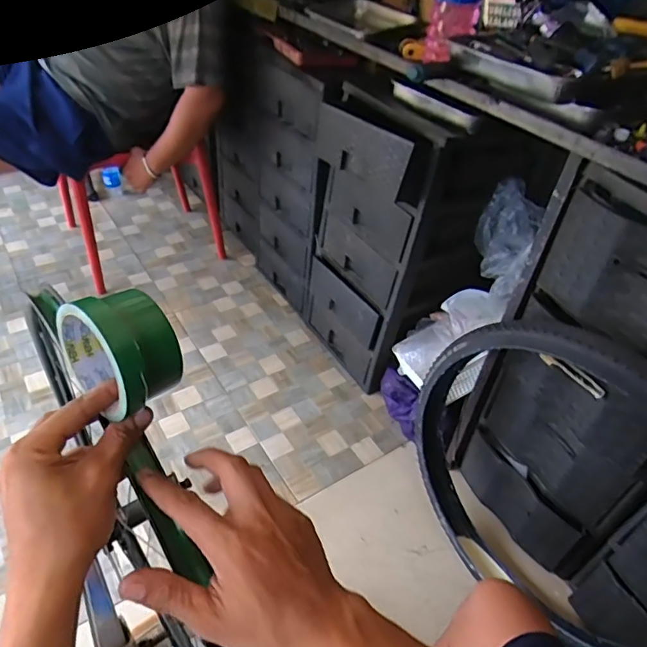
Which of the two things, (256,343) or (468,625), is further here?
(256,343)

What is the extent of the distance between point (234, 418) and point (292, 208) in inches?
25.72

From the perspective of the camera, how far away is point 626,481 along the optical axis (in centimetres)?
90.8

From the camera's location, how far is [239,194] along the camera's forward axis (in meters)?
1.978

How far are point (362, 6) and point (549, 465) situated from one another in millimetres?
1147

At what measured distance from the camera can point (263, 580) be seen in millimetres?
332

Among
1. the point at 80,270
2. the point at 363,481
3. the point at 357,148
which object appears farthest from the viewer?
the point at 80,270

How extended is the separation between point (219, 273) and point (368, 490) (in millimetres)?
1016

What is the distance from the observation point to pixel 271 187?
1628 mm

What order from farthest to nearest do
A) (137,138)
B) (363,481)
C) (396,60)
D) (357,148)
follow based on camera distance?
(137,138), (363,481), (357,148), (396,60)

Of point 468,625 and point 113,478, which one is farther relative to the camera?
point 468,625

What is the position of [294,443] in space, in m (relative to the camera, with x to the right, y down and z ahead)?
(-0.076, 0.321, 1.361)

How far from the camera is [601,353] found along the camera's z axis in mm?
754

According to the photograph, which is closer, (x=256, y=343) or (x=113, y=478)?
(x=113, y=478)

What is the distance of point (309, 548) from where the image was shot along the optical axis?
0.372m

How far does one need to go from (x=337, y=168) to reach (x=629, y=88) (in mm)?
631

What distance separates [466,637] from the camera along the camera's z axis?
657 mm

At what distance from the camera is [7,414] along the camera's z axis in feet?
4.465

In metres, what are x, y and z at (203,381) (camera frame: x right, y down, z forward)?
(-0.352, 0.171, 1.500)

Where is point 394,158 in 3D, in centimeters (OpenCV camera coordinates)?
(14.9, -34.6, 107.1)

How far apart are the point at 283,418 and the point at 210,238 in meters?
0.982

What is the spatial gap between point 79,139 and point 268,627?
143.2 cm

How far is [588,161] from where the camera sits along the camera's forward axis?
772 millimetres
